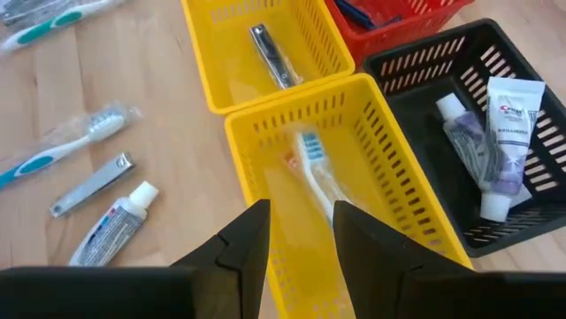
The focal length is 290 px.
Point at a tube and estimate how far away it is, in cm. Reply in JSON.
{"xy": [118, 224], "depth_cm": 22.3}
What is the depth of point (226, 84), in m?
0.28
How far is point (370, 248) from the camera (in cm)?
7.4
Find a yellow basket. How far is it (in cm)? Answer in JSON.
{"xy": [239, 83], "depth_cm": 28.0}
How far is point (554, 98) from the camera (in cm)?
19.7
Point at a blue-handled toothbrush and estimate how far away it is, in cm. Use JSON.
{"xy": [109, 120], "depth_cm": 26.1}
